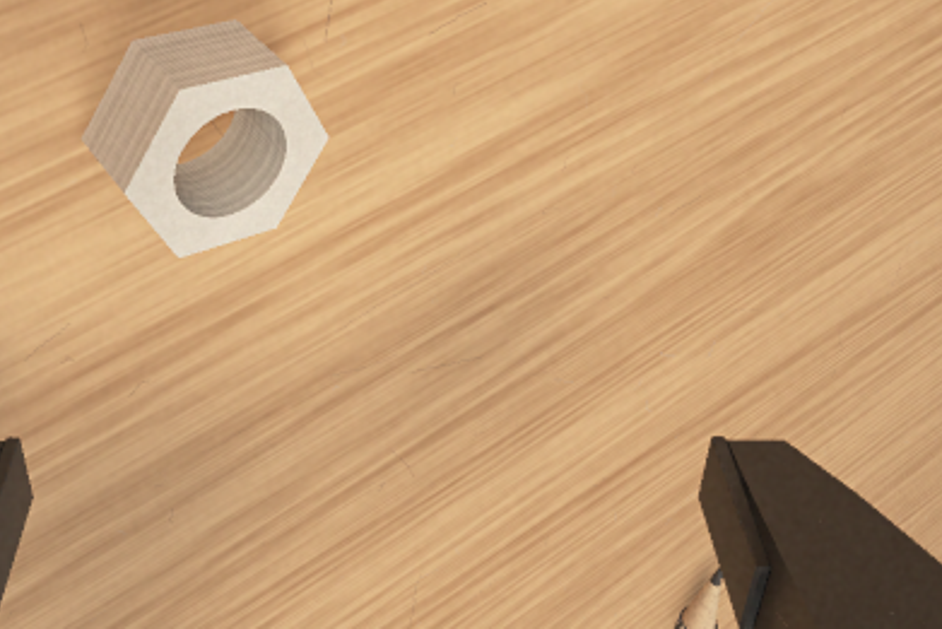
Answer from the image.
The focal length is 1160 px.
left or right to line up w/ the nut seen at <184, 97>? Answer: left
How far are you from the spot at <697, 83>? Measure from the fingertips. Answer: roughly 167 mm
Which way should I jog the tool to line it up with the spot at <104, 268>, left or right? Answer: left
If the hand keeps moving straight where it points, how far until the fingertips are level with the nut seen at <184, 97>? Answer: roughly 48 mm
